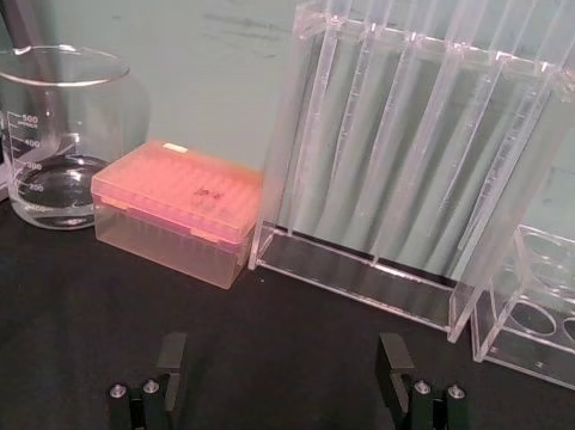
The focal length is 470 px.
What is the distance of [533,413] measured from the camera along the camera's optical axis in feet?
0.949

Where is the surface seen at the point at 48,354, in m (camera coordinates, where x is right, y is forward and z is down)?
(-0.134, 0.257, 0.078)

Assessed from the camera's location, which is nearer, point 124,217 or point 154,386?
point 154,386

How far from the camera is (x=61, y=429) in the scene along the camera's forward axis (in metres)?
0.225

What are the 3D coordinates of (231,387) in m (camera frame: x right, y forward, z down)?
(-0.032, 0.264, 0.096)

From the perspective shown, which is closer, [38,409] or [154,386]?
[154,386]

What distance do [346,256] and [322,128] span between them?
10.6 cm

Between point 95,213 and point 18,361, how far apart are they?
0.383ft

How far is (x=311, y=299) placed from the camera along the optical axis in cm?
33.8

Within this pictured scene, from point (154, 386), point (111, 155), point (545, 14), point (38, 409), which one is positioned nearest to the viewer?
point (154, 386)

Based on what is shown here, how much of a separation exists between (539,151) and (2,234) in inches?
14.03

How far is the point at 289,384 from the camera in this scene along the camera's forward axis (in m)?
0.274

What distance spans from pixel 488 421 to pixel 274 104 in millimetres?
252

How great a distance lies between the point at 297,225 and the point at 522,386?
0.643 feet

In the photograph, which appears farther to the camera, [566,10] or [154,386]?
[566,10]

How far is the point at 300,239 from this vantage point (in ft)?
1.288

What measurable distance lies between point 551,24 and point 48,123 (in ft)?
1.046

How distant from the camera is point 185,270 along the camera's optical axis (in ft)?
1.091

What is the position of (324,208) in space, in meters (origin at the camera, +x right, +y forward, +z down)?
(0.030, 0.388, -0.006)

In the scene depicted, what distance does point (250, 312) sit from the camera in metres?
0.316

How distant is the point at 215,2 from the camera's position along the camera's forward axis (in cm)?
33.2

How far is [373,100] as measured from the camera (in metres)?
0.337

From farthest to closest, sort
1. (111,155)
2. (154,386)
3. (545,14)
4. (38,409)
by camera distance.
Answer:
1. (111,155)
2. (545,14)
3. (38,409)
4. (154,386)
